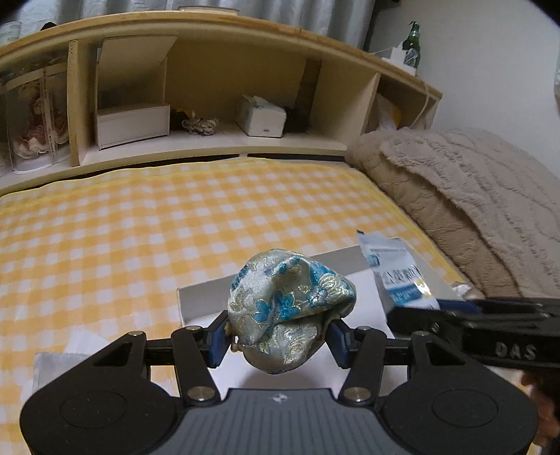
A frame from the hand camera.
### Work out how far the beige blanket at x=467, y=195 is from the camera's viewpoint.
Around 42.2 centimeters.

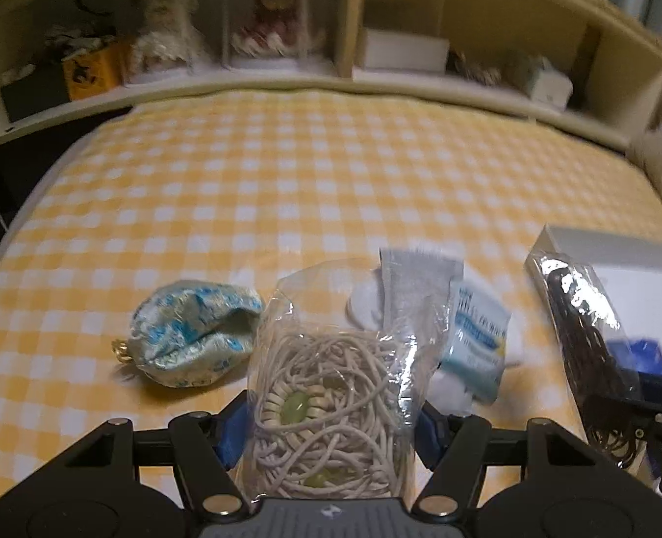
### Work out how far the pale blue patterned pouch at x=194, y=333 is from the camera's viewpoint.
Around 20.1 centimeters.

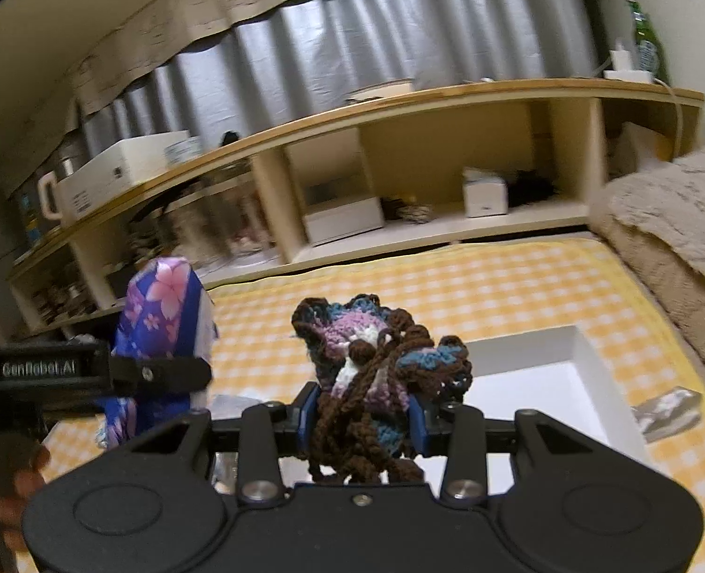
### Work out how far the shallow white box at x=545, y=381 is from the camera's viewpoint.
Around 33.8 centimeters.

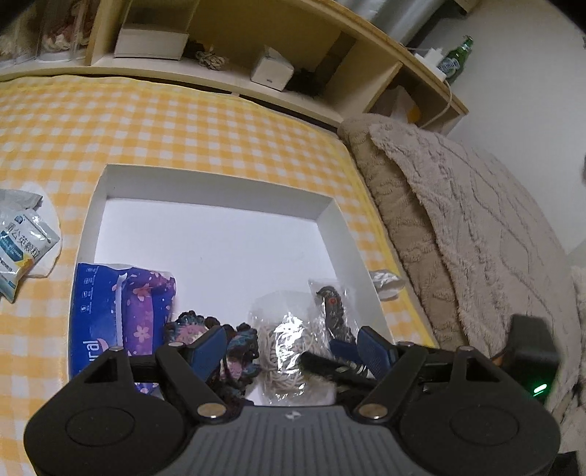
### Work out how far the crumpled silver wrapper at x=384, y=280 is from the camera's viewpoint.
Around 41.0 centimeters.

